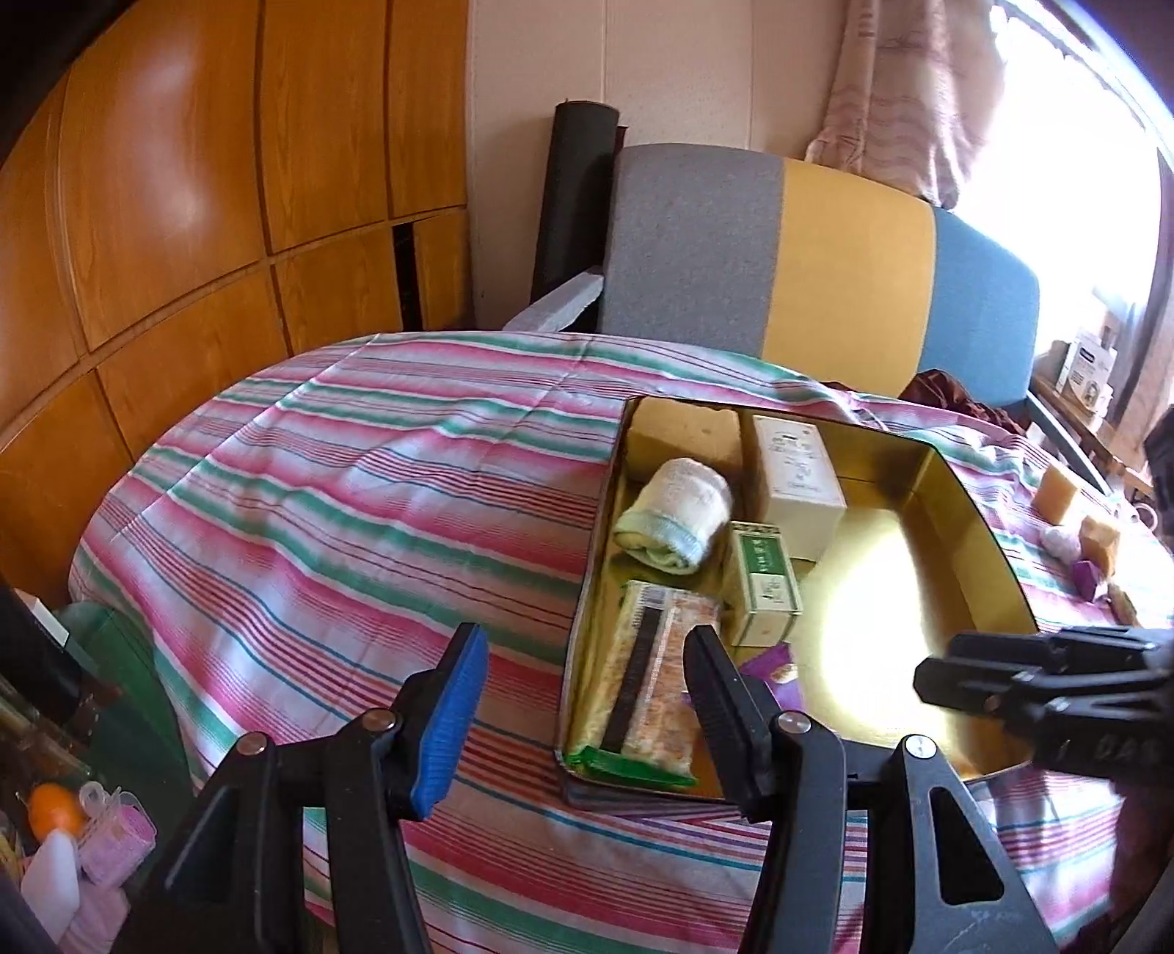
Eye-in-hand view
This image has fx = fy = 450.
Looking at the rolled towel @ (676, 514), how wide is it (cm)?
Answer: Looks like 5.2 cm.
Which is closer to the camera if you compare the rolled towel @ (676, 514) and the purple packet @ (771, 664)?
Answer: The purple packet sits closer.
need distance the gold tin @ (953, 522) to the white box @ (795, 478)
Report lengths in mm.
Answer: Around 160 mm.
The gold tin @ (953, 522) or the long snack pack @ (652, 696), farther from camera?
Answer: The gold tin is deeper.
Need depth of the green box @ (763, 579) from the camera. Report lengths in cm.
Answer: Somewhere near 21.9 cm.
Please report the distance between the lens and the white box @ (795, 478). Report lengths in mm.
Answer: Looks like 257 mm.
